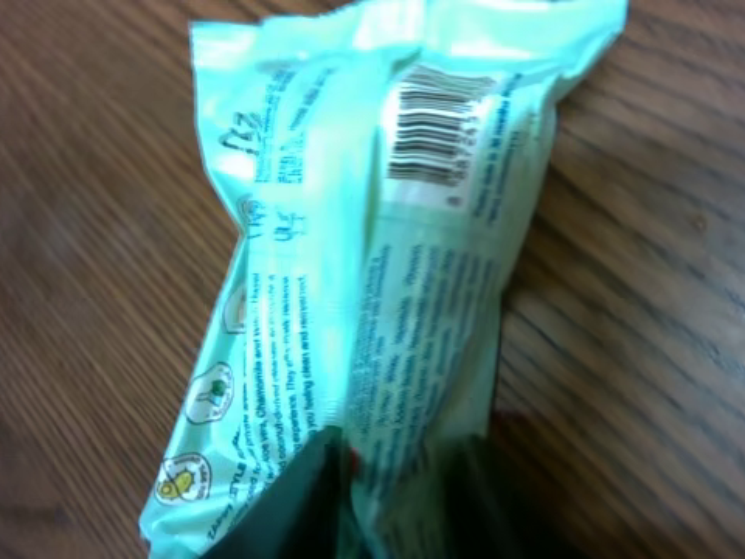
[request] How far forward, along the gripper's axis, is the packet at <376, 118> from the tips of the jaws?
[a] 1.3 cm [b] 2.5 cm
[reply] a
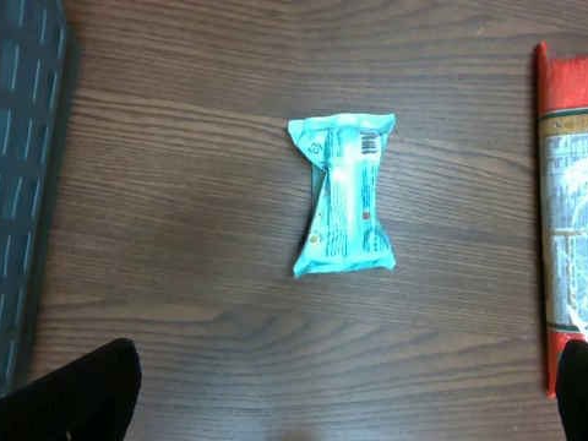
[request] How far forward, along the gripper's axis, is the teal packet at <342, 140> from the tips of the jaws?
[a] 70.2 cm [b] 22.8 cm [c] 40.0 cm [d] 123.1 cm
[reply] b
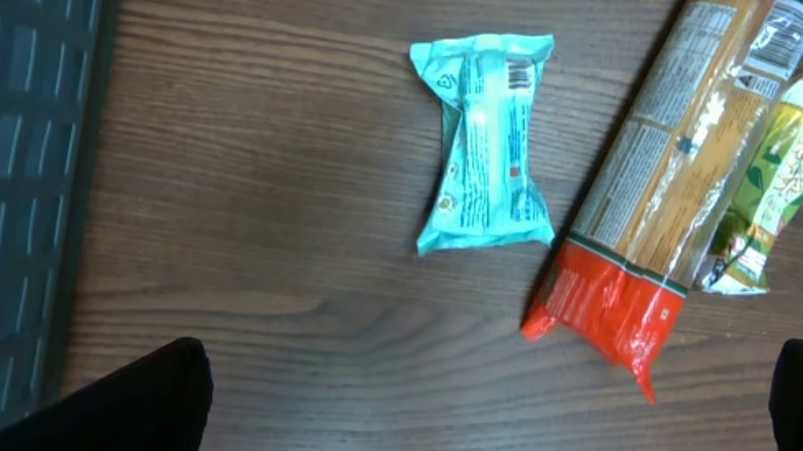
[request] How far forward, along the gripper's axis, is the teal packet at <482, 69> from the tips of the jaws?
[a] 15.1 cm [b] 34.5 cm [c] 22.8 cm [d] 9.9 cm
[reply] c
